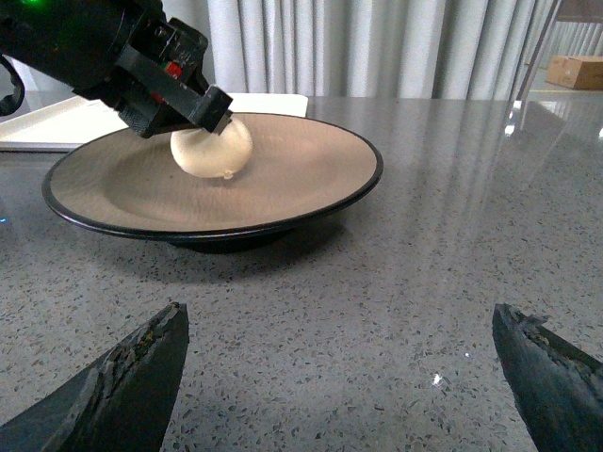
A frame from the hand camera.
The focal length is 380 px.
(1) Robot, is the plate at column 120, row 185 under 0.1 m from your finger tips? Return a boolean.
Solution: False
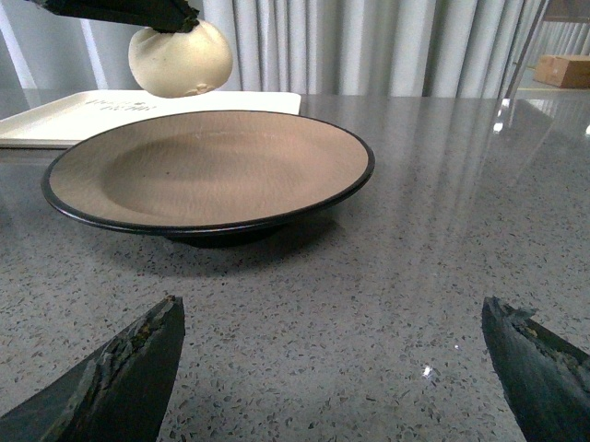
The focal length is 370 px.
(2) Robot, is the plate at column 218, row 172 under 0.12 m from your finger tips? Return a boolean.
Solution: False
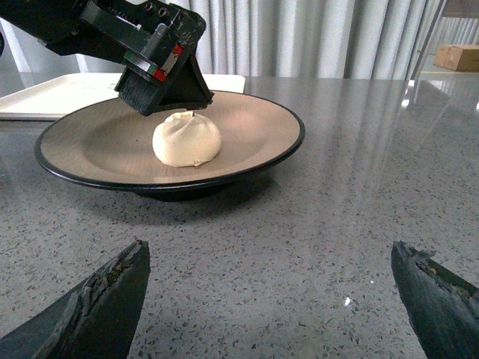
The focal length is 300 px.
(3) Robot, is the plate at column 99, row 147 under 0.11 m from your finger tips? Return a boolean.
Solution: False
